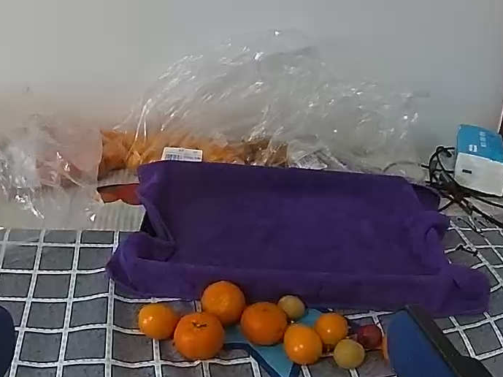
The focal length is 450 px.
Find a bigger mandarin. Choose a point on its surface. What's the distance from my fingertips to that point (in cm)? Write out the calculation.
Where the fingertips would meet: at (200, 296), depth ≈ 13.1 cm
Bigger mandarin: at (223, 299), depth ≈ 38.7 cm
Ahead = object depth - fingertip depth = 38.7 - 13.1 = 25.6 cm
Right of the fingertips ≈ 1.9 cm
Down from the fingertips ≈ 7.1 cm
Total distance = sqrt(ahead^2 + right^2 + down^2) = sqrt(25.6^2 + 1.9^2 + 7.1^2) = 26.6 cm
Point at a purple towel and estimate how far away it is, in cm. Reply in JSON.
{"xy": [340, 240], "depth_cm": 49.5}
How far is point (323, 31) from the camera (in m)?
0.646
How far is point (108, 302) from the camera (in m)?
0.406
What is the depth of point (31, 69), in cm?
64.5
